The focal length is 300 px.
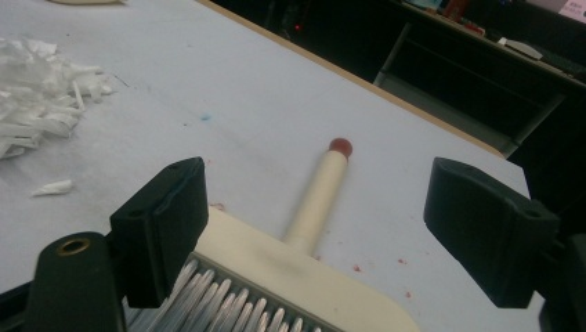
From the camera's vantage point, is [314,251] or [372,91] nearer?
[314,251]

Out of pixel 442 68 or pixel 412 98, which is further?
pixel 412 98

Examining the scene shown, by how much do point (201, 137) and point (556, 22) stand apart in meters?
1.676

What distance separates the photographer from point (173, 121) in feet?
0.832

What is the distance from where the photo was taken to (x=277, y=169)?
0.250 metres

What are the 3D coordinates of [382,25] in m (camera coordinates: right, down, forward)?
(0.464, -0.724, 1.530)

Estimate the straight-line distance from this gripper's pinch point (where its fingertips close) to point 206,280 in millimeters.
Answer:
84

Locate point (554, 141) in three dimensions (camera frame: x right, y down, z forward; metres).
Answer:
(1.183, -0.113, 1.338)

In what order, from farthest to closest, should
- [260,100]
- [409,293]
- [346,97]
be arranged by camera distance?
[346,97]
[260,100]
[409,293]

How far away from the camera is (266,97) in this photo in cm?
33.7

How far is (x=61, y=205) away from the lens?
16.6cm

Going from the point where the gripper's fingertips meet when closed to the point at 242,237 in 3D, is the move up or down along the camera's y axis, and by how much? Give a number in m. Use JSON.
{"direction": "down", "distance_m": 0.034}

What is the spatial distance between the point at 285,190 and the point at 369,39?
1.586 meters

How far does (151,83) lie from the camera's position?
0.938 ft

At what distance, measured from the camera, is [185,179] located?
0.085m

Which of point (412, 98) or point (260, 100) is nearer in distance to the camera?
point (260, 100)

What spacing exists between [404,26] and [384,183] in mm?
1445

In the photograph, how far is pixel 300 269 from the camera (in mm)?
177

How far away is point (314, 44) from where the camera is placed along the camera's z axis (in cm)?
180.0

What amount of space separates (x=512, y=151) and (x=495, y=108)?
217mm

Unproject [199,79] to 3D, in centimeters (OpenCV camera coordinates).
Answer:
(-9.9, -9.4, 32.1)

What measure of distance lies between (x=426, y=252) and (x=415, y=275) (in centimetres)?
2.9

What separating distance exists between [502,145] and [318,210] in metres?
1.571

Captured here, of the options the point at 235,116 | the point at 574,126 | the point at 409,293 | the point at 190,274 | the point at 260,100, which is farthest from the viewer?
the point at 574,126

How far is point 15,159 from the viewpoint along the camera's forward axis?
0.178m

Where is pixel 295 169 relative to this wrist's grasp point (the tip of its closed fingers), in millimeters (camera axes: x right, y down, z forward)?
(-6, -6, 145)

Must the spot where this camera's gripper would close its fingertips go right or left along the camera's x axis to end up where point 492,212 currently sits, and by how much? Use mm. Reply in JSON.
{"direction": "right", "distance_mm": 41}
